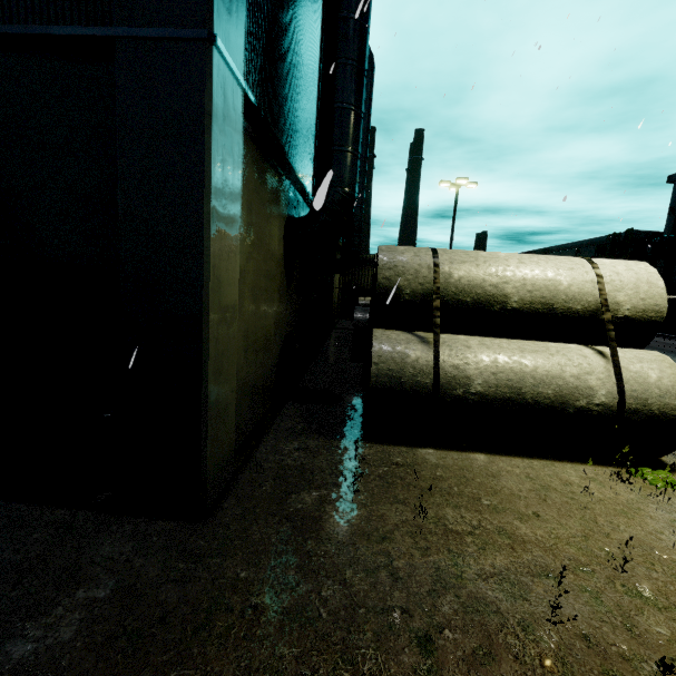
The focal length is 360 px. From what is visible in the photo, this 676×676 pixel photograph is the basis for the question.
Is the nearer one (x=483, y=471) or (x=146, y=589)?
(x=146, y=589)

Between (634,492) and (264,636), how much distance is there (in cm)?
578

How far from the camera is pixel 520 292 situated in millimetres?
6977

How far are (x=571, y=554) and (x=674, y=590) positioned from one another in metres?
0.88

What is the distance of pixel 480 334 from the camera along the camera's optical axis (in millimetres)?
7403

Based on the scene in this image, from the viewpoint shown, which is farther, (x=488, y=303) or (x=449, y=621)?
(x=488, y=303)

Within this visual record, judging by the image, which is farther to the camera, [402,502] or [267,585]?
[402,502]

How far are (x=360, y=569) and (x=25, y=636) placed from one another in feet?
9.16

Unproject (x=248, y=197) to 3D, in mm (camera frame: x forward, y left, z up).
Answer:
(5435, 1366, 2143)

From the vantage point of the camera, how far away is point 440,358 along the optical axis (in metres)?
6.50

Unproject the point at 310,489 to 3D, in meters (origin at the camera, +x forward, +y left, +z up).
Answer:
(4.93, 0.39, -2.10)

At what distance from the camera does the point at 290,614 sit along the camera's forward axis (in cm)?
307

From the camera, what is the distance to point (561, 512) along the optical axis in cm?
485

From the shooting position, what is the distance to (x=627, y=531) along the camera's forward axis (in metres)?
4.55

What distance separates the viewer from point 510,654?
2.88m

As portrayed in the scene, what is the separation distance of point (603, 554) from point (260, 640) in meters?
3.88

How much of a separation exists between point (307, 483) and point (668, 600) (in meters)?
4.02

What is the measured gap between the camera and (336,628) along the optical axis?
2.98 m

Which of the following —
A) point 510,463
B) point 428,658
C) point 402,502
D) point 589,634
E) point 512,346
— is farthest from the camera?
point 512,346

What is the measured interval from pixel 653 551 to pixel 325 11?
10571 millimetres

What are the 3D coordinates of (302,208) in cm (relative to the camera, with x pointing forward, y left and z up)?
(990, 100, 359)

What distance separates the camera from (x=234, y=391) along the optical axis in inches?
191

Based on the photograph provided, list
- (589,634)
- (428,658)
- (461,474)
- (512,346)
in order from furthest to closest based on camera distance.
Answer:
(512,346), (461,474), (589,634), (428,658)
